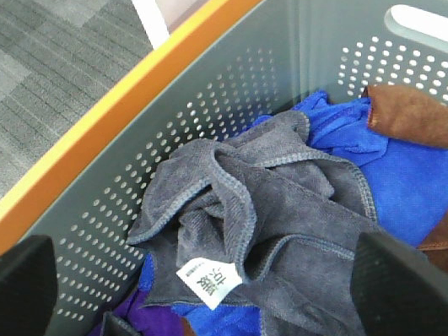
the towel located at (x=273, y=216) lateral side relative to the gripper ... right
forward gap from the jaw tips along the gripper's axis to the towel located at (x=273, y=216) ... 5 in
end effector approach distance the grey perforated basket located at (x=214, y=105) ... 8 in
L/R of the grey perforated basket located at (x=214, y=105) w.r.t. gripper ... right
